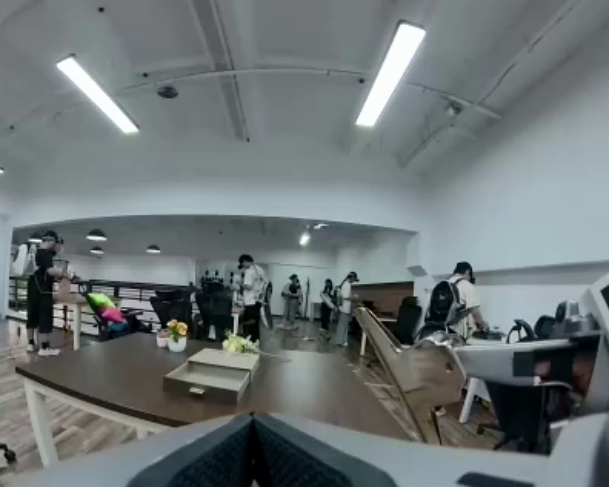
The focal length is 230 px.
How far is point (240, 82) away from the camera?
246.8 cm

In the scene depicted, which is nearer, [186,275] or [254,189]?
[254,189]

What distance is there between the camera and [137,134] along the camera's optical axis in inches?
127.16

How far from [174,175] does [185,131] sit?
786mm

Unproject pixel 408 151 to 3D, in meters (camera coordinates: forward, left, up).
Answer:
(3.463, -1.554, 1.384)

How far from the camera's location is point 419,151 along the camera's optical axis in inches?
125.90

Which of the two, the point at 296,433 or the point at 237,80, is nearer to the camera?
the point at 296,433

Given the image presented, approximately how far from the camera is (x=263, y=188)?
11.206ft

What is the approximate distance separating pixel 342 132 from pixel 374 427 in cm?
367.1

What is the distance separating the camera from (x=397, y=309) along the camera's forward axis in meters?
4.095

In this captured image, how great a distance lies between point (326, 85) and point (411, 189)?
6.427 feet

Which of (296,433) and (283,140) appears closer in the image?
(296,433)

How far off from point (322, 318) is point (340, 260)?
1.400 meters

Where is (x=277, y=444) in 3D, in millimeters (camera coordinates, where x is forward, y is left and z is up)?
(67, 6, -76)

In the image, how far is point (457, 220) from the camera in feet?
9.330

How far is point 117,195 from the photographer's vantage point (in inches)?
122.81

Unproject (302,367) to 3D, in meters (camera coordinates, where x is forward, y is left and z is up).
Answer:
(0.885, -0.008, -0.515)

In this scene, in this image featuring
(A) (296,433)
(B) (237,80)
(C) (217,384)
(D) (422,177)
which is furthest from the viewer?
(D) (422,177)

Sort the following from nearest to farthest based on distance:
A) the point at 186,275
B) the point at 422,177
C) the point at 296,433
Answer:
the point at 296,433
the point at 422,177
the point at 186,275

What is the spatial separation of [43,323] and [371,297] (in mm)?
5845

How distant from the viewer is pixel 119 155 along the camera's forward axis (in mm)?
3204

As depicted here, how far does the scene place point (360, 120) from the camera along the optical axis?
237.1 centimetres

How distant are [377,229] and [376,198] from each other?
0.493 m
